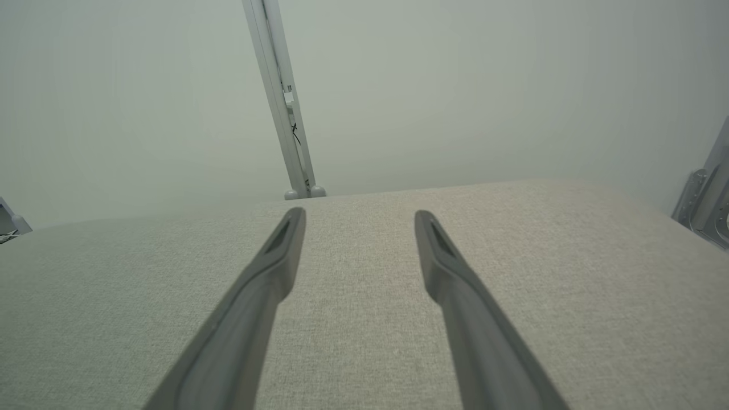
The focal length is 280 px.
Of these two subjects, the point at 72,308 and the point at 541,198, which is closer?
the point at 72,308

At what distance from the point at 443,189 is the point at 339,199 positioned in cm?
16.1

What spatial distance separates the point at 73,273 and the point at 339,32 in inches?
23.56

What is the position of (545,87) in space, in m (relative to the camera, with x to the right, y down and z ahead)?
(0.397, -0.249, 0.600)

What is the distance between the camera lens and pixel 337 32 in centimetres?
58.3

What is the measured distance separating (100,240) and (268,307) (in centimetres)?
50.4

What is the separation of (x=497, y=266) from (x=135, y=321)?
34.1 cm

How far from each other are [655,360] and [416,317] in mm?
164

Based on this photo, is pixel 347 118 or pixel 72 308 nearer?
pixel 72 308

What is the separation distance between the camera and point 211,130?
0.683 m

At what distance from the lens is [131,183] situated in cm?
77.0

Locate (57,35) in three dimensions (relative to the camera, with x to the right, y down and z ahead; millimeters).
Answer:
(-699, -381, 588)

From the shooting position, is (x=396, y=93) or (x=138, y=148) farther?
(x=138, y=148)

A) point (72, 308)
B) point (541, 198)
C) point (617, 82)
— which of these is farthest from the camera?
point (617, 82)

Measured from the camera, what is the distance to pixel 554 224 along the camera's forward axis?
12.24 inches

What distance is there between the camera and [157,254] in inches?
13.65

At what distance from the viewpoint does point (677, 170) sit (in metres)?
0.650

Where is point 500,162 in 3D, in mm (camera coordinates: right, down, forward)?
(338, -98, 688)

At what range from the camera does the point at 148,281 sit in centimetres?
29.8

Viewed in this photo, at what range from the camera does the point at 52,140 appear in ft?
2.362

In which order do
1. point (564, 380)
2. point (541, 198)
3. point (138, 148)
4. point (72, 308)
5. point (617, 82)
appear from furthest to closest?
point (138, 148), point (617, 82), point (541, 198), point (72, 308), point (564, 380)

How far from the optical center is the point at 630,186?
68.4 cm

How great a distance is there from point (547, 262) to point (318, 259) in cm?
22.5
